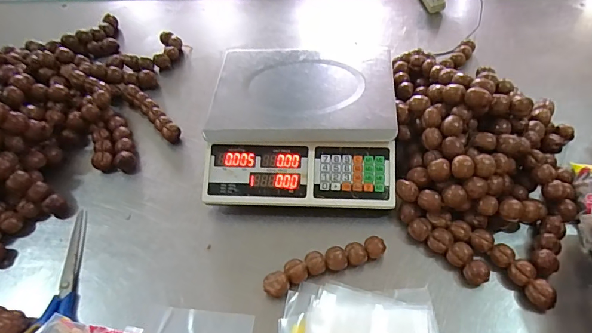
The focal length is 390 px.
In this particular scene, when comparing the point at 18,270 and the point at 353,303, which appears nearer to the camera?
the point at 353,303

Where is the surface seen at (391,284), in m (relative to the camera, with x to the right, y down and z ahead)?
(0.143, 0.177, 0.580)

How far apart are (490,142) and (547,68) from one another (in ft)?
1.261

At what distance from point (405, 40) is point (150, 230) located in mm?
707

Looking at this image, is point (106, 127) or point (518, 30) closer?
point (106, 127)

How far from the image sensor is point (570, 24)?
0.929 m

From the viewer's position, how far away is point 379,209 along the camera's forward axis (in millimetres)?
656

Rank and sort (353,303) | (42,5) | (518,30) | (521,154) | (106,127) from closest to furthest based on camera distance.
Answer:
(353,303) < (521,154) < (106,127) < (518,30) < (42,5)

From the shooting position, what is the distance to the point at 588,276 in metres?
0.565

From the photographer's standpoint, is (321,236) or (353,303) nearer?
(353,303)

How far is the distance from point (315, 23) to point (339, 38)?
0.330 feet

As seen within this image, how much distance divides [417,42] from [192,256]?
2.303ft

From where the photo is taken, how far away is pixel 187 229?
2.229 ft

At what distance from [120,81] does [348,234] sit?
608 mm

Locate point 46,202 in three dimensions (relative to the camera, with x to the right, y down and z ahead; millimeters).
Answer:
(-433, 63, 709)

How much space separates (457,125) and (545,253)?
0.228 meters

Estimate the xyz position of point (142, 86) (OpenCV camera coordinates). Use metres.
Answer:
(-0.341, -0.179, 0.899)

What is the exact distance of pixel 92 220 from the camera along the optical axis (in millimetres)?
704

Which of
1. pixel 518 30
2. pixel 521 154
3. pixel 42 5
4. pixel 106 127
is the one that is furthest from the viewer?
pixel 42 5

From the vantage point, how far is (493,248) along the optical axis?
1.898 ft

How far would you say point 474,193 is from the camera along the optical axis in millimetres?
585

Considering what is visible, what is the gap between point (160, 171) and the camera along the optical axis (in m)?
0.771

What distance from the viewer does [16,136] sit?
0.743 metres
